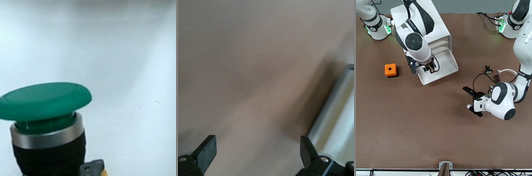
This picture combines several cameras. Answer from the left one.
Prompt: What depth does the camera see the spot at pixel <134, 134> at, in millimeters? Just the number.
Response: 255

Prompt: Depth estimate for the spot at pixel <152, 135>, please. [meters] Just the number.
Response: 0.26

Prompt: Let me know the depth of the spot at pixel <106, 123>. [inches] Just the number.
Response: 10

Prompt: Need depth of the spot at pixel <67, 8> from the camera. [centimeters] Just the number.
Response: 22

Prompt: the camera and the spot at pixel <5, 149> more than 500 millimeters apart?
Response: no

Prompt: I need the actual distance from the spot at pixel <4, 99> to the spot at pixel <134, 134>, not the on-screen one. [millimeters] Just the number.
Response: 144

